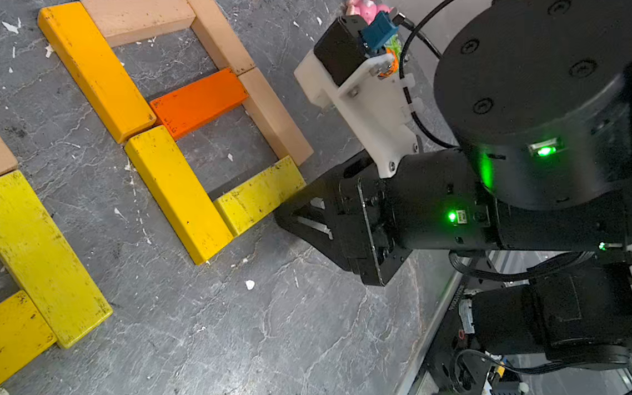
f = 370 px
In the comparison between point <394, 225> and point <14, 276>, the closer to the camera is point <14, 276>.
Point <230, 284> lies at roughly 25.7 cm from the camera.
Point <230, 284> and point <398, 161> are 13.5 cm apart.
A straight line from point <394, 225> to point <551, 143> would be 10.9 cm long.
